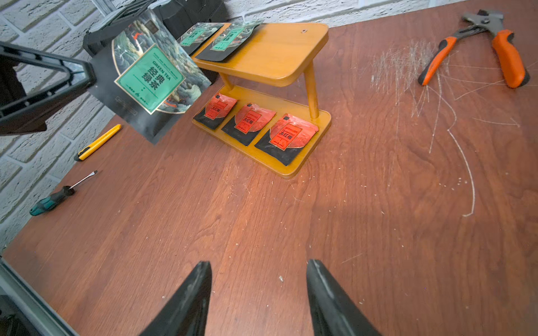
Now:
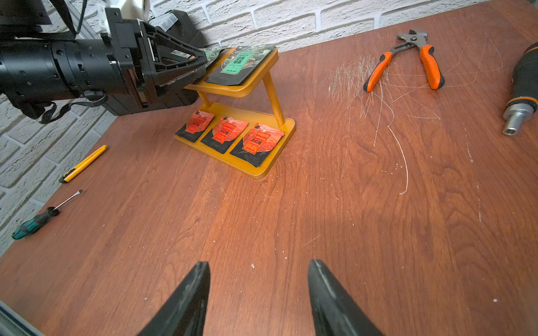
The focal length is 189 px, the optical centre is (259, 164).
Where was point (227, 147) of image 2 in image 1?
[251, 138]
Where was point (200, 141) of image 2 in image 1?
[221, 129]
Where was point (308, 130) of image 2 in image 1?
[347, 126]
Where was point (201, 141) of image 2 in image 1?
[222, 129]
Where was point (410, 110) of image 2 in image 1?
[477, 112]
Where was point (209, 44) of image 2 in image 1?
[232, 18]
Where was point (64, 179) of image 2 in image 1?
[79, 157]
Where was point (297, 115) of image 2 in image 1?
[332, 107]
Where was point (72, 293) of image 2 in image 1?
[88, 279]
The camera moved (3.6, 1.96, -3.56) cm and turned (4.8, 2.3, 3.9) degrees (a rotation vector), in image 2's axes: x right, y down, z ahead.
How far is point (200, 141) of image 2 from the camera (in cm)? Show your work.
In image 1: (221, 129)
Lens distortion: small
Without the rotation = (221, 129) rotated by (-4.8, -2.3, -3.9) degrees = (212, 148)
Parallax in x = 212 − 200 = 12 px
Pixels from centre = 212 − 259 = -47 px
Depth = (focal length × move right − pixels from centre × move ahead) / parallax = (189 × 3.6 − (-47) × (-3.56)) / 12 = (680.4 − 167.32) / 12 = 513.08 / 12 = 42.8 cm
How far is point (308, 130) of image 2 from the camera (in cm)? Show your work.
In image 1: (347, 126)
Lens distortion: small
Without the rotation = (347, 126) rotated by (-4.8, -2.3, -3.9) degrees = (335, 137)
Parallax in x = 335 − 308 = 27 px
Pixels from centre = 335 − 259 = 76 px
Depth = (focal length × move right − pixels from centre × move ahead) / parallax = (189 × 3.6 − 76 × (-3.56)) / 27 = (680.4 − (-270.56)) / 27 = 950.96 / 27 = 35.2 cm
